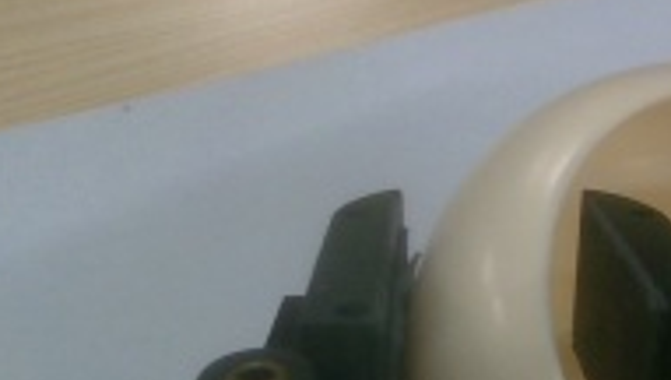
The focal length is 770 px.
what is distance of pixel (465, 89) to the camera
Maybe 23 cm.
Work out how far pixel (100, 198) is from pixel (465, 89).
roughly 11 cm
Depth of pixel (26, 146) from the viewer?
Looks like 21 cm.
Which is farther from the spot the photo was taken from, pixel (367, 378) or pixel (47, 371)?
Pixel (47, 371) is more distant.
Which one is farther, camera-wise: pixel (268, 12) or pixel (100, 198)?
The farther one is pixel (268, 12).
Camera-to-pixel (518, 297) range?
8 cm or so.
